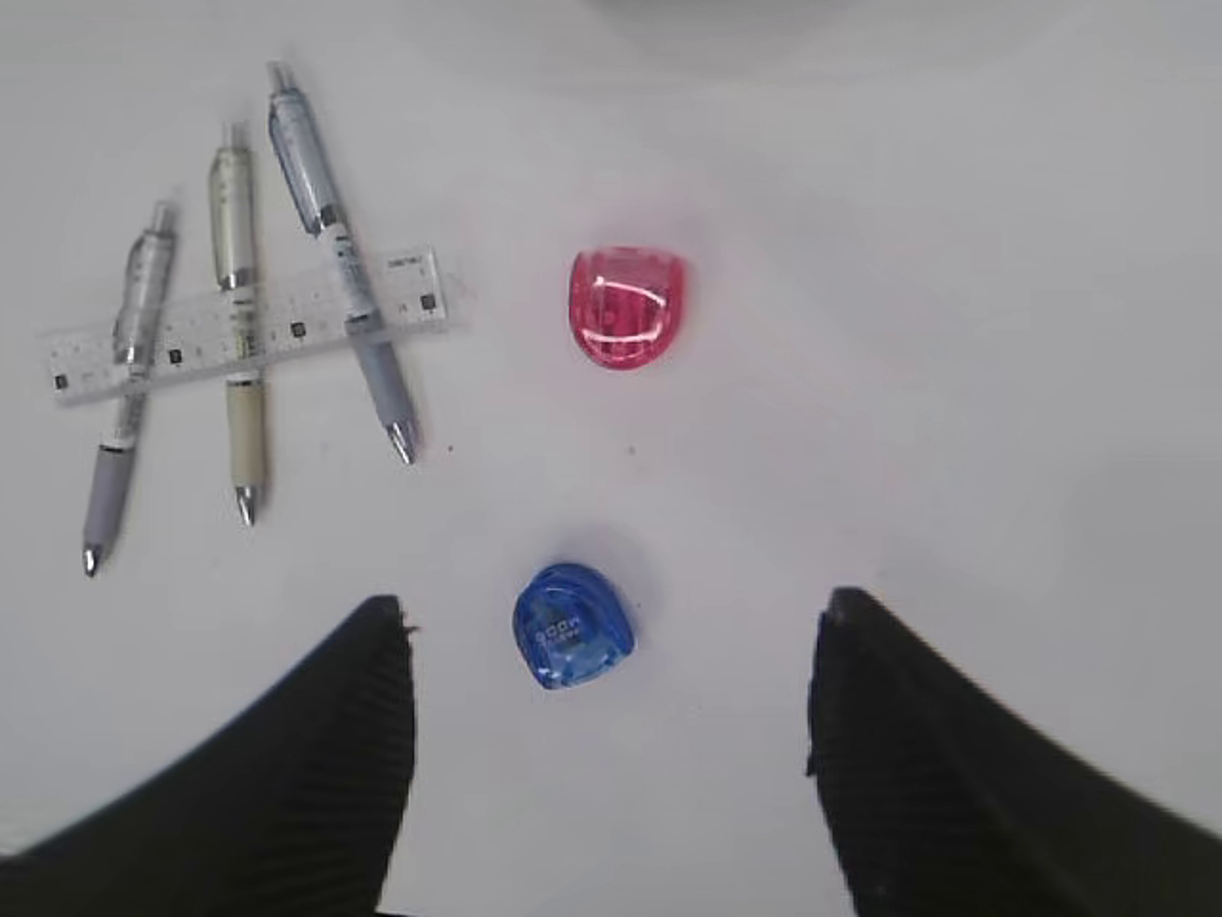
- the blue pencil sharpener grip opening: 3.9 cm
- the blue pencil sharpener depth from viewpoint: 32.7 cm
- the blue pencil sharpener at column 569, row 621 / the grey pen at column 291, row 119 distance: 20.2 cm
